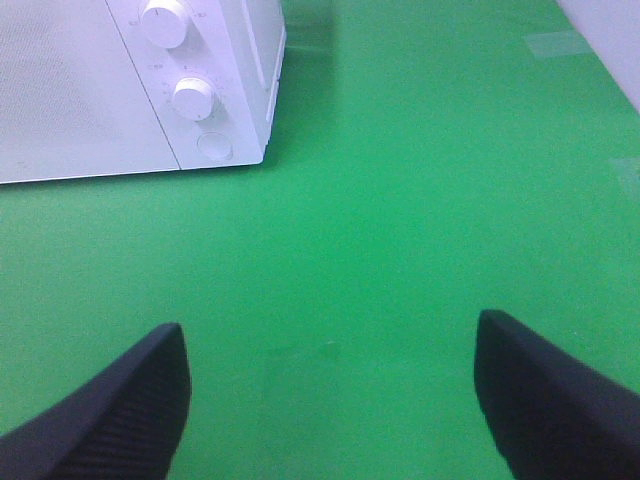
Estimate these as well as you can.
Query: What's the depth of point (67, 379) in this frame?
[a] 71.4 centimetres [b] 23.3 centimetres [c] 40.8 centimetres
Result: [c] 40.8 centimetres
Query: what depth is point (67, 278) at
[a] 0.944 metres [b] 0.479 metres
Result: [b] 0.479 metres
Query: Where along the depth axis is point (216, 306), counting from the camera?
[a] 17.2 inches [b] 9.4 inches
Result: [a] 17.2 inches
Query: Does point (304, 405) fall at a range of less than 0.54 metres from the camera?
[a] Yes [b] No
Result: [a] Yes
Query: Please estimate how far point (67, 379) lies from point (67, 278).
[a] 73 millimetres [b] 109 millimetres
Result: [b] 109 millimetres
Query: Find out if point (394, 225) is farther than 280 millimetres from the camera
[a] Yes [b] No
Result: [a] Yes
